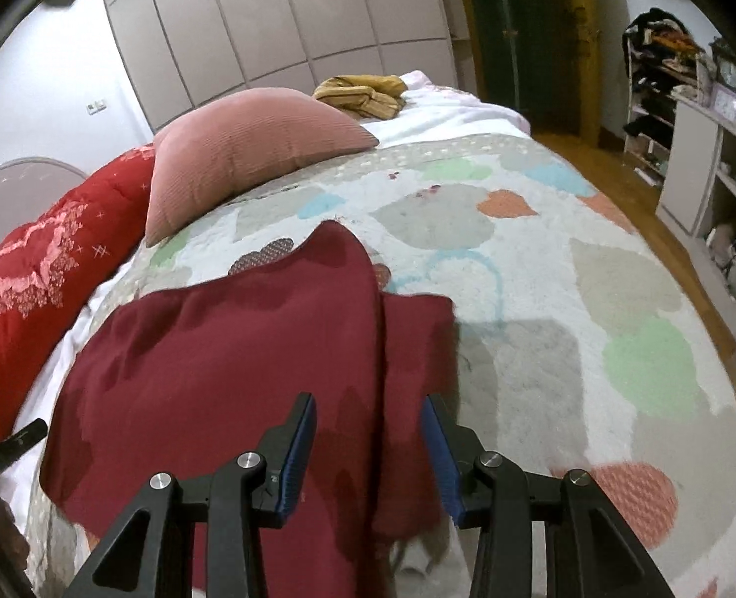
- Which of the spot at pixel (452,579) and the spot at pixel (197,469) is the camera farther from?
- the spot at pixel (197,469)
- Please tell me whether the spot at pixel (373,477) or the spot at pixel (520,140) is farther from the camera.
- the spot at pixel (520,140)
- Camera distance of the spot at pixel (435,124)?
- ~20.9 in
